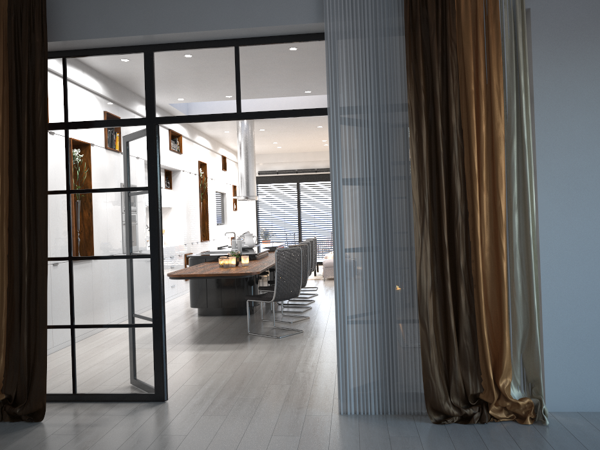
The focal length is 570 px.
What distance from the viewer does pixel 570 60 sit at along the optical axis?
381 centimetres

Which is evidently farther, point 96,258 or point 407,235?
point 96,258

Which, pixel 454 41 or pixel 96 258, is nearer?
pixel 454 41

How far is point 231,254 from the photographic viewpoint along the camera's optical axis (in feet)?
23.3

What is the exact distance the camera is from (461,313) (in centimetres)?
376

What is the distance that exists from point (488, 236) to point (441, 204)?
0.38m

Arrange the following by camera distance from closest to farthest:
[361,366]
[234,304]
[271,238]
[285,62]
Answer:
1. [361,366]
2. [285,62]
3. [234,304]
4. [271,238]

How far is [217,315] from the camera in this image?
27.0 feet

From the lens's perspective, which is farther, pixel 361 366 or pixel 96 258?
pixel 96 258

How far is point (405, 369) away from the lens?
12.7ft

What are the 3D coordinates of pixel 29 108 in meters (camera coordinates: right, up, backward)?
(-1.94, 0.84, -4.05)

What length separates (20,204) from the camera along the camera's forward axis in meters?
4.08

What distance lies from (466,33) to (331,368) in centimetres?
300

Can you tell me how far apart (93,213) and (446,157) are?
264 centimetres

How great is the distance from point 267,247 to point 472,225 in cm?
662

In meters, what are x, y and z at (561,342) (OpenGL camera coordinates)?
(1.74, -0.78, -3.84)

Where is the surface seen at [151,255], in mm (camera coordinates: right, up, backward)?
(-1122, -233, -4299)

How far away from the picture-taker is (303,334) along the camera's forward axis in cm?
670

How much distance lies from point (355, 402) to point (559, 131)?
2287 mm

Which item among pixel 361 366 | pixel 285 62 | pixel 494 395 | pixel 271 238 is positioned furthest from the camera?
pixel 271 238

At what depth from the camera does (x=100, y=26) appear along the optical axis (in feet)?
13.5

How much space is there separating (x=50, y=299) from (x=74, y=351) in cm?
44

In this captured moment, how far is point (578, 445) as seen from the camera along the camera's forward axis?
3289 mm
